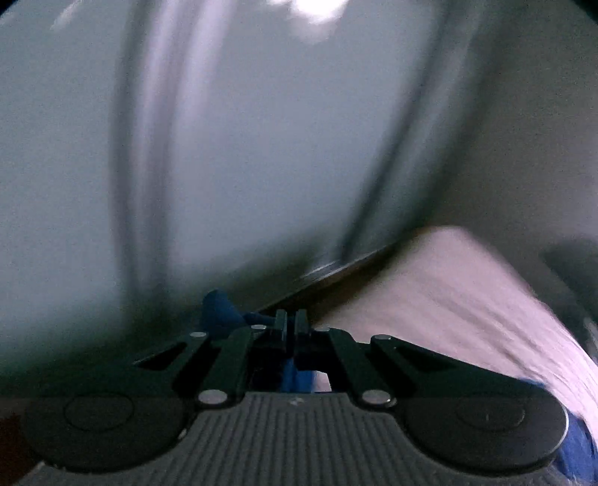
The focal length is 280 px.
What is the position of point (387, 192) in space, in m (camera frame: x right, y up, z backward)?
(0.340, 0.216, -0.974)

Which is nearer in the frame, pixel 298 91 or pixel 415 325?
pixel 415 325

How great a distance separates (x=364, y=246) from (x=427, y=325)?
0.825 metres

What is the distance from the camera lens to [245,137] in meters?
0.444

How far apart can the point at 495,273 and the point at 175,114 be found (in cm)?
76.3

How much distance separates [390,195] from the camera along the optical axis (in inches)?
39.60

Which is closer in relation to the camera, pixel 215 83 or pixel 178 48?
pixel 178 48

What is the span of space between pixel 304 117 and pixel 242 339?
0.505 meters

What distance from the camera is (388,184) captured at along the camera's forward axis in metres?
0.939

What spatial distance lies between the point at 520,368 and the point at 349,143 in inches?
24.58

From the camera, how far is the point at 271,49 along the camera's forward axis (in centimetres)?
35.3

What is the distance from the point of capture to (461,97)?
904 millimetres

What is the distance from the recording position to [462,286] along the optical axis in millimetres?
455

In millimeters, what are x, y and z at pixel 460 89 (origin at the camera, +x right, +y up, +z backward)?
(682, 670, -857)

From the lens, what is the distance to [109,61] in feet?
0.687

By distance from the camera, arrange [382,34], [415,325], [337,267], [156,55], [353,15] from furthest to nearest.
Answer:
[337,267], [382,34], [353,15], [415,325], [156,55]

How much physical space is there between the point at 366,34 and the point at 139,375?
2.097 feet

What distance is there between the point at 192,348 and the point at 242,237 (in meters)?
0.532

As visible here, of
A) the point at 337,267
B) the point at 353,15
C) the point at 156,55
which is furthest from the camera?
the point at 337,267

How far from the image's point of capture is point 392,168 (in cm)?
88.7

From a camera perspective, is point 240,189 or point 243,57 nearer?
point 243,57

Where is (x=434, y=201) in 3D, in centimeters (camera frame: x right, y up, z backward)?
(84.7, 30.0, -153.5)

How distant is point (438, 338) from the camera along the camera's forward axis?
0.324m
